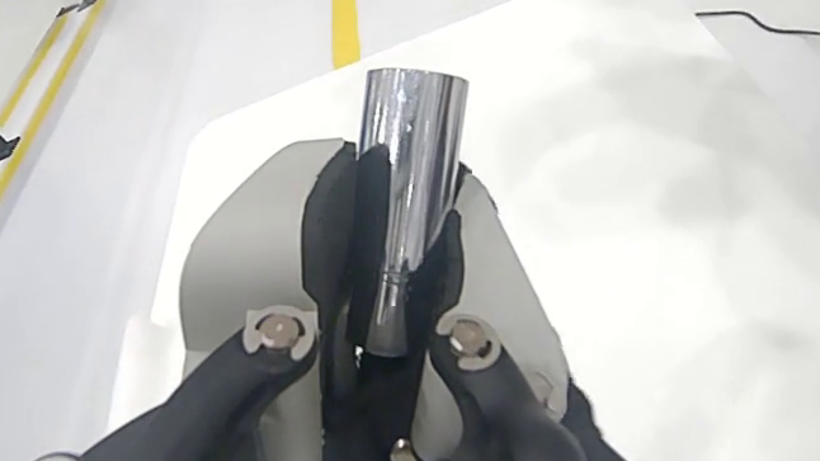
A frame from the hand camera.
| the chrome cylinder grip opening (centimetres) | 1.6 |
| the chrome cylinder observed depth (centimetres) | 10.8 |
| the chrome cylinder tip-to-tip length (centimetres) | 5.1 |
